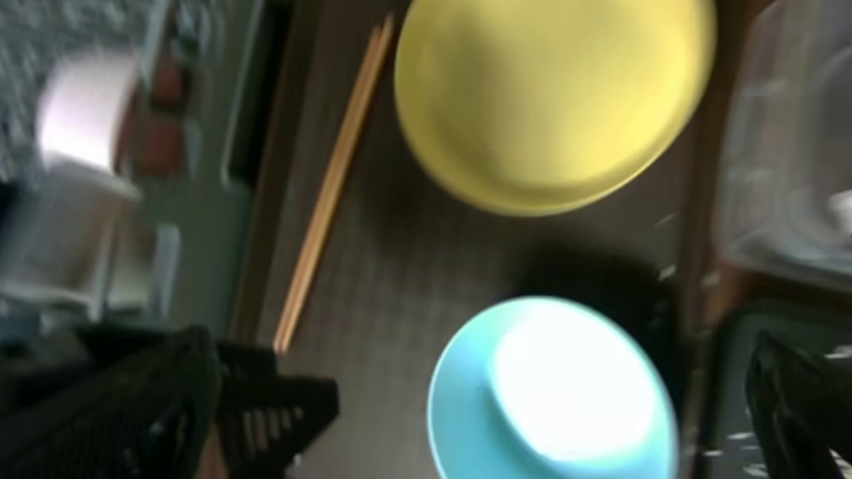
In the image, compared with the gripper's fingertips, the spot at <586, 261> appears higher.
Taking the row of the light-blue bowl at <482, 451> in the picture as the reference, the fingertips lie above it.
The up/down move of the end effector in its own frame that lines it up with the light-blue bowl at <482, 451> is 0.18 meters down.
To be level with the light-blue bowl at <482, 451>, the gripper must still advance 0.13 meters.
